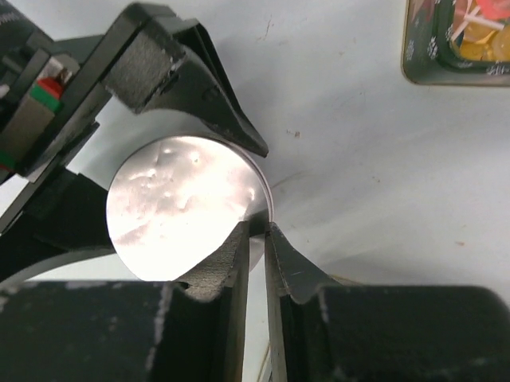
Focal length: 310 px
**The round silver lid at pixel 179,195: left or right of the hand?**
I'm going with left.

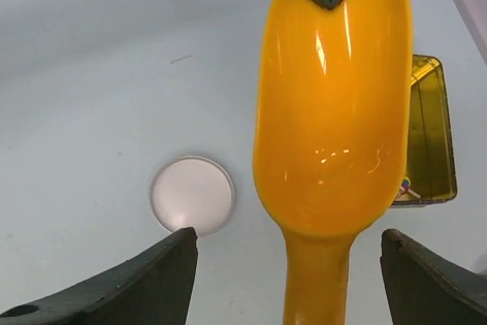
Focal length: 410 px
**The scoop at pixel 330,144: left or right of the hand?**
I'm going with right.

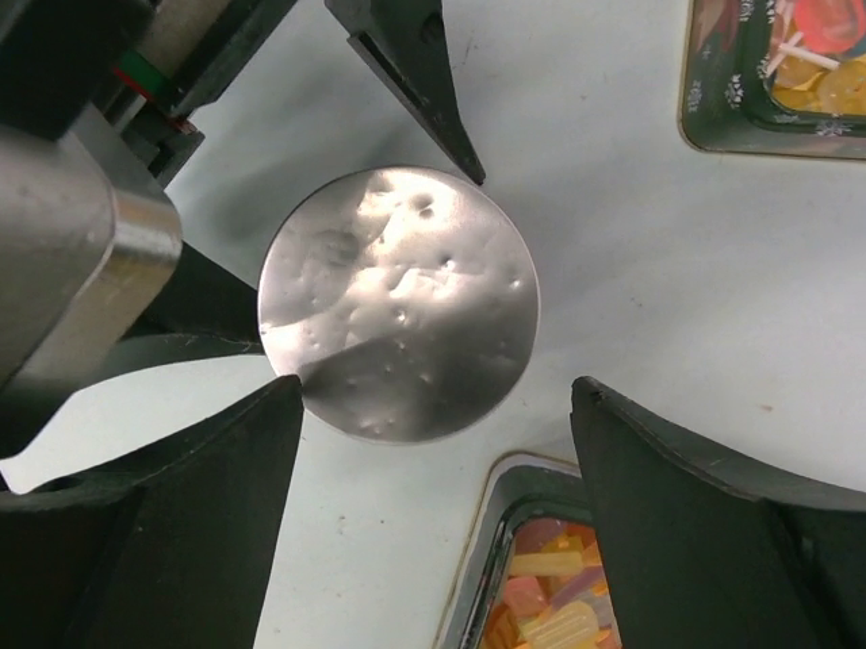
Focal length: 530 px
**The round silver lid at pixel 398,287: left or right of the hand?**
I'm going with left.

